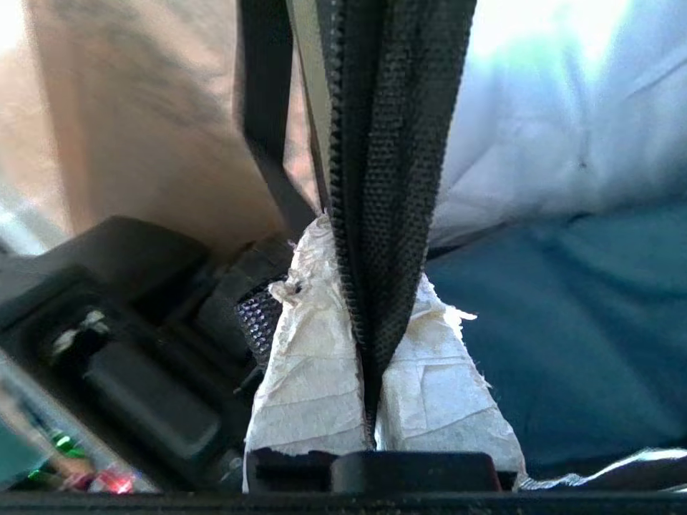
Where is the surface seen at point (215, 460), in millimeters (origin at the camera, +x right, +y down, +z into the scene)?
(-88, 139, 308)

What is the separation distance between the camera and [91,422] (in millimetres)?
287

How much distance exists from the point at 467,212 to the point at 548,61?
0.113 meters

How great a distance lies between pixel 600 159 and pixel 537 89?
0.188 feet

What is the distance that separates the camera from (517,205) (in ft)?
1.087

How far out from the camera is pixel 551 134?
294 millimetres

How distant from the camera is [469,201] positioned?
342 mm

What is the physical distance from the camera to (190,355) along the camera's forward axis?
1.141 ft

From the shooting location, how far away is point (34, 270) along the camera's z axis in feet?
1.151

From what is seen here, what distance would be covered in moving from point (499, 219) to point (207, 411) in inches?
9.86

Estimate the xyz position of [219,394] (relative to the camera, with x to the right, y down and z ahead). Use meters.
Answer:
(-0.091, 0.100, 0.329)

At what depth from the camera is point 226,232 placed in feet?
1.734

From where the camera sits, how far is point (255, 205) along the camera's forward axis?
0.473 m

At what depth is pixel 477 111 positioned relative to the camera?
0.986ft

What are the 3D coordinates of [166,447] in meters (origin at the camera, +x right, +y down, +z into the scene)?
(-0.118, 0.126, 0.296)
